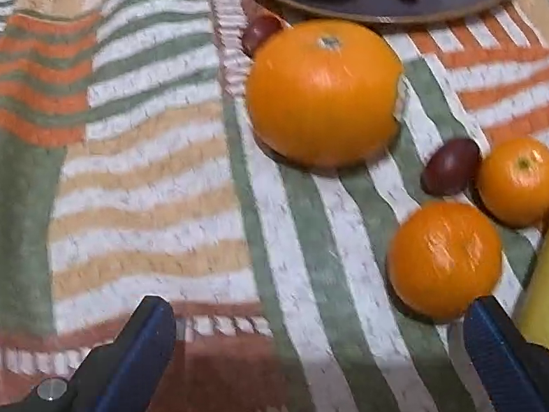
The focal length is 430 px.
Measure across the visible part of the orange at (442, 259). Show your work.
Actual size ~ 3.8 cm
Edge pixels: (396, 294), (492, 223)
Size in the image = sqrt((492 - 396)**2 + (294 - 223)**2) = 119 px
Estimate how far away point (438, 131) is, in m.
0.179
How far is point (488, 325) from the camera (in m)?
0.095
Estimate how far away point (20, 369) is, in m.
0.117
